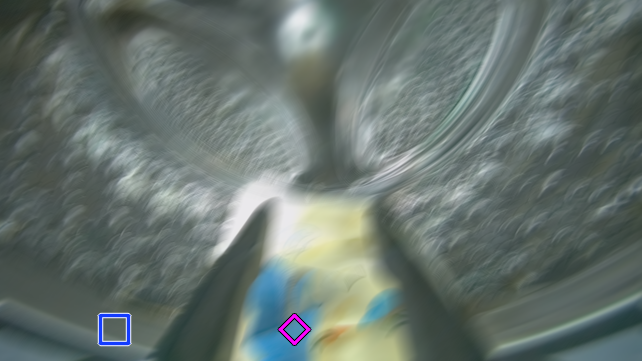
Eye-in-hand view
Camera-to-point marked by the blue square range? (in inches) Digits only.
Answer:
5.6
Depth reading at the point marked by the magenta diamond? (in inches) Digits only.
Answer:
5.1
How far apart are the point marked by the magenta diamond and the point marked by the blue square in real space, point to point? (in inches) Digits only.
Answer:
4.4
